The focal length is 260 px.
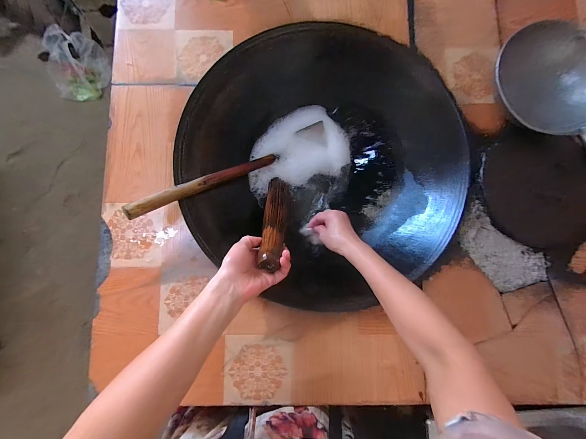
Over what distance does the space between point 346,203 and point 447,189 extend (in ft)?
0.687

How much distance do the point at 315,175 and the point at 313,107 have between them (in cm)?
16.0

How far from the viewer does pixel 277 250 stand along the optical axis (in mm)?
441

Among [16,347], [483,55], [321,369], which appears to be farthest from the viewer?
[16,347]

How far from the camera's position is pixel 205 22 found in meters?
0.528

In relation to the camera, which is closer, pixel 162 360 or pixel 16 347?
pixel 162 360

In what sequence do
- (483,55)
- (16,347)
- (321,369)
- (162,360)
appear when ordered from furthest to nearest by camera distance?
(16,347), (483,55), (321,369), (162,360)

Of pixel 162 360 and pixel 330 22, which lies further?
pixel 330 22

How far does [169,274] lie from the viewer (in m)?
0.481

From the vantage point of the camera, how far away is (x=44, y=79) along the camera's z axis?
1.299 meters

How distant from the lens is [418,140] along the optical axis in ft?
1.848

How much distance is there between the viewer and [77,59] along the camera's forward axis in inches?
42.45

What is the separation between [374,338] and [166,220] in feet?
1.457

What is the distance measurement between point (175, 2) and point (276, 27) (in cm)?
21.7

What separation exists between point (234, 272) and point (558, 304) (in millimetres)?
591

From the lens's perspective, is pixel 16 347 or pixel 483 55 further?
pixel 16 347

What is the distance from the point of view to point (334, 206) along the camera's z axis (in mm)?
620

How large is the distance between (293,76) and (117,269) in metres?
0.533

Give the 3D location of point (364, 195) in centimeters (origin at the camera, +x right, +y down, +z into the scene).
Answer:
(17.1, -5.7, 61.7)

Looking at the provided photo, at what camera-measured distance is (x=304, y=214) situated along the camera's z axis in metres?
0.609

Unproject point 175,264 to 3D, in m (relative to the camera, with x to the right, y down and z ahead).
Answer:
(-0.219, 0.085, 0.480)

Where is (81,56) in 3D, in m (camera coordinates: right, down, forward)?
(-0.895, -0.686, 1.084)

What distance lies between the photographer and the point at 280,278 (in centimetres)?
43.6
